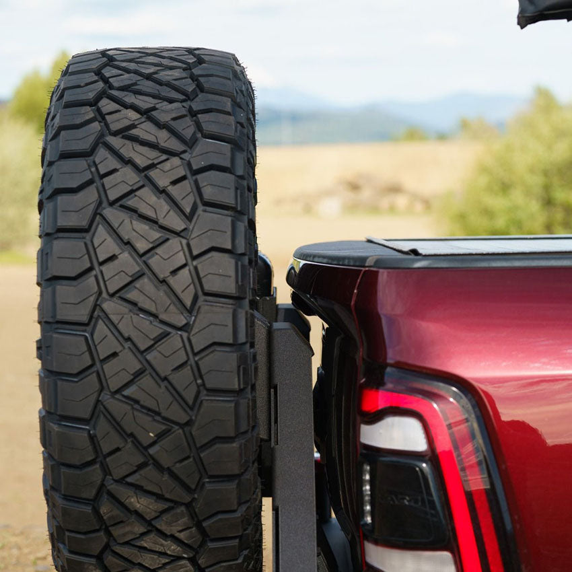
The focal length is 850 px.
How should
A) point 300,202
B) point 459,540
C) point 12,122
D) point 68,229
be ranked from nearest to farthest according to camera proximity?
1. point 459,540
2. point 68,229
3. point 12,122
4. point 300,202

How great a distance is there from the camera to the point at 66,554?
7.13ft

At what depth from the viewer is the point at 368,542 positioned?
1.92 meters

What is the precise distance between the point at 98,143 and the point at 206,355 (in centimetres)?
63

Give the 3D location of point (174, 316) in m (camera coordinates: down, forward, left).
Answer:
(0.07, 2.05, 0.27)

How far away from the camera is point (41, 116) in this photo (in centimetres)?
4600

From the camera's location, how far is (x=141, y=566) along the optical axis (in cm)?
214

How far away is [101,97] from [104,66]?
159mm

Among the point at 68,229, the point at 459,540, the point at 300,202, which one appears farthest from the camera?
the point at 300,202

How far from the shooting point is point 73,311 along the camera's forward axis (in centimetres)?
208

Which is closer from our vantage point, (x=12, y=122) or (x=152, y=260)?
(x=152, y=260)

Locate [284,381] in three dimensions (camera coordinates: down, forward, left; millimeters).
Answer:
(266, 2373, 3)

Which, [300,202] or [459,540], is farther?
[300,202]

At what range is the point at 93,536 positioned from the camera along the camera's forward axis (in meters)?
2.12

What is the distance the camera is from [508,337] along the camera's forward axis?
5.90 ft

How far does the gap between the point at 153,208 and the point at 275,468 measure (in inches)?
31.6

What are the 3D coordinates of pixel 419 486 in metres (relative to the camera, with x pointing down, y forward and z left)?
(0.43, 1.80, -0.28)

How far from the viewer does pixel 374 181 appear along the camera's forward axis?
51500mm

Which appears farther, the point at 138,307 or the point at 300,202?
the point at 300,202

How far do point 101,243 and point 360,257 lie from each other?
64 centimetres

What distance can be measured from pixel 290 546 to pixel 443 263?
94cm

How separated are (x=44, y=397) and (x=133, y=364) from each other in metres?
0.29

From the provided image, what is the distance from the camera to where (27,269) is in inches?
859
